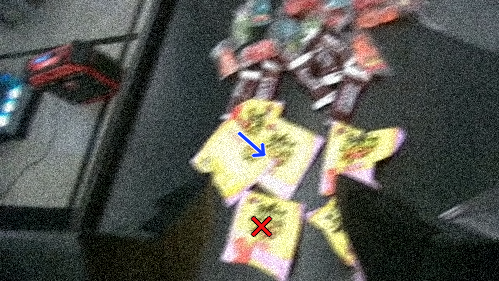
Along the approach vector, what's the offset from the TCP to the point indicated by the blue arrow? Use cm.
Around 17.4 cm
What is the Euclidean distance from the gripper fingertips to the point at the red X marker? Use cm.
Around 16.9 cm
